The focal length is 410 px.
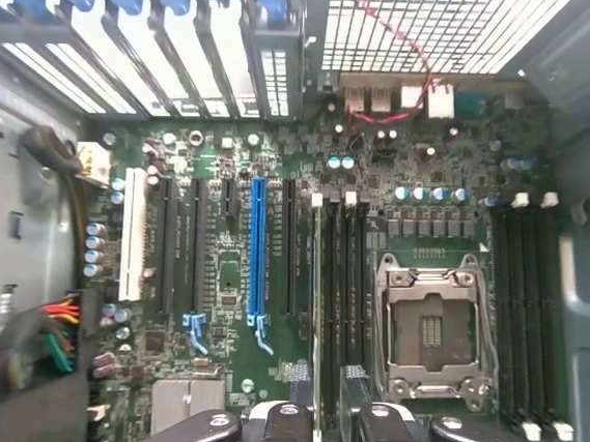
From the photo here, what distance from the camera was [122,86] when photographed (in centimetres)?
24.1

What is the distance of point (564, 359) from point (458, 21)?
0.23 meters

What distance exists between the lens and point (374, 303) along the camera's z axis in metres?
0.27

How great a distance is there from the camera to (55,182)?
253 millimetres

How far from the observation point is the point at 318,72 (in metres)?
0.26

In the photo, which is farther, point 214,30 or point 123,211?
point 123,211

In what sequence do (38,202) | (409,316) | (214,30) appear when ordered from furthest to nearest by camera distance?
(409,316) → (38,202) → (214,30)

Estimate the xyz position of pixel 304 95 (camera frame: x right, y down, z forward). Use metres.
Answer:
(0.007, -0.086, 0.282)

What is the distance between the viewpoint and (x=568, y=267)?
27.2cm

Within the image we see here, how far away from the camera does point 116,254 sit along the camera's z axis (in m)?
0.28

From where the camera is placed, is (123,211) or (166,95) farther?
(123,211)

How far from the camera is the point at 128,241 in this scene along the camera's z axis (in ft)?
0.87

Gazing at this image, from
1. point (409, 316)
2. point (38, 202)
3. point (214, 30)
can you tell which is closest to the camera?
point (214, 30)

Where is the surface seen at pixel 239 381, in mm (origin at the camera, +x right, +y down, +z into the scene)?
(-37, 106, 267)

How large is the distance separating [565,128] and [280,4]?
217mm

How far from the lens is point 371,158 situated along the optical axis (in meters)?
0.29

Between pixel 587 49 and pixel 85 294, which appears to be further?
pixel 85 294

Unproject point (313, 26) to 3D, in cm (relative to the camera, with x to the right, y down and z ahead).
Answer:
(1.0, -10.1, 21.1)

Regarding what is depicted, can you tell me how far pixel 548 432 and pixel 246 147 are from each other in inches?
10.66

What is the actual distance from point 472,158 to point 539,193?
53 millimetres

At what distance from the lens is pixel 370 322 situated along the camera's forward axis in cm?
27.0

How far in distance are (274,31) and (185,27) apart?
4.0cm

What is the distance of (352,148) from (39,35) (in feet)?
0.60
